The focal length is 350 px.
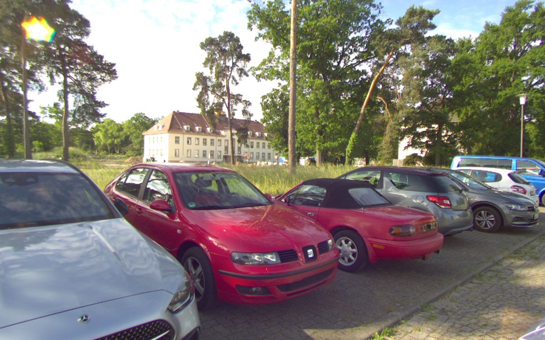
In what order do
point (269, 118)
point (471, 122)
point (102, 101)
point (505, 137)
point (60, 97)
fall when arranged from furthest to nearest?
1. point (269, 118)
2. point (505, 137)
3. point (471, 122)
4. point (102, 101)
5. point (60, 97)

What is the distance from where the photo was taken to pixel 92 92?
4410 cm

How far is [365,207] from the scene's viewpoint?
5.24m

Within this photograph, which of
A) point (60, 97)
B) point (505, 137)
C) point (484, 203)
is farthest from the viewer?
point (505, 137)

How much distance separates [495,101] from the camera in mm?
58008

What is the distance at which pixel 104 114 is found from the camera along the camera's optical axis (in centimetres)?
4290

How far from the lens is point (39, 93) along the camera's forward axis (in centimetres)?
4088

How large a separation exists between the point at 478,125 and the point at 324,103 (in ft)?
71.3

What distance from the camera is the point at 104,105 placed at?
44.5m

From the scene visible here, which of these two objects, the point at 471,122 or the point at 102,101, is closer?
the point at 102,101

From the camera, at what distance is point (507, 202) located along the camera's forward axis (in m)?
8.61

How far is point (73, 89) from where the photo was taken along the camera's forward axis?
4304 centimetres

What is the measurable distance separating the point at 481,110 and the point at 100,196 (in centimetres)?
6971

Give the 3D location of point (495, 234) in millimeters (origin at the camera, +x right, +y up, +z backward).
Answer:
(5010, -1392, -8460)

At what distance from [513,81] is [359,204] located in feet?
218

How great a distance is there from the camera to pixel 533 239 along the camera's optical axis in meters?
8.02

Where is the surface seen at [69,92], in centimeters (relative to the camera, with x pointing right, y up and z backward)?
(-2292, 843, -3816)

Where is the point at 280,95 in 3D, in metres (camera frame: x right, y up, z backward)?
(1.66, 15.09, -74.45)

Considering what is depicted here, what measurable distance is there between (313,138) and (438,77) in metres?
24.3

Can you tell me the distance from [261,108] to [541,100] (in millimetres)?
45326

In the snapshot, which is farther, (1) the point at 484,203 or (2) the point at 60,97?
(2) the point at 60,97

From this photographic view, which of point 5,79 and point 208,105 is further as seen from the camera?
point 208,105

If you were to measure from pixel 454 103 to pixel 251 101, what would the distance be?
3159cm
